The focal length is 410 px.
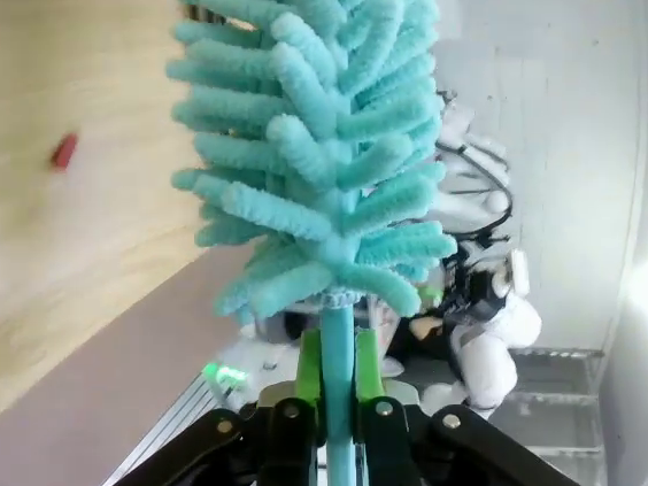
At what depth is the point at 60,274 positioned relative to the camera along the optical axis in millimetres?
168

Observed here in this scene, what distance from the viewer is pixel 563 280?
4230 millimetres

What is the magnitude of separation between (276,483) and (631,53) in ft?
14.178

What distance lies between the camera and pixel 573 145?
3483mm

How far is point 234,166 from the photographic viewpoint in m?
0.099

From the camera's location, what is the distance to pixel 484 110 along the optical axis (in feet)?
12.226

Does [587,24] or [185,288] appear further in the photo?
[587,24]

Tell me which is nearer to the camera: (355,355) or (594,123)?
(355,355)

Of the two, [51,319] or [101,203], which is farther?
[101,203]

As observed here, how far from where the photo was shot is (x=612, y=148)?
3293 mm

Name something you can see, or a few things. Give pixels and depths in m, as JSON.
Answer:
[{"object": "teal fluffy duster", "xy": [318, 140], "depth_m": 0.091}, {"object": "wooden board", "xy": [76, 221], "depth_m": 0.176}]

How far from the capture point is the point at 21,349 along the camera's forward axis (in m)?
0.145

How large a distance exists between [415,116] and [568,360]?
5.955 m

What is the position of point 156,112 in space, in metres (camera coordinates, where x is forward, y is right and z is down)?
(0.220, -0.097, -0.076)

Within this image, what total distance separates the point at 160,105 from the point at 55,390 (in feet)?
1.512

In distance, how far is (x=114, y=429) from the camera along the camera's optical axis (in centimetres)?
55.1

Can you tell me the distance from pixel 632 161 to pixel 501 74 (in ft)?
5.194

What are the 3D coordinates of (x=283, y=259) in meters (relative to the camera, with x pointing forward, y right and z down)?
(0.106, -0.011, 0.004)
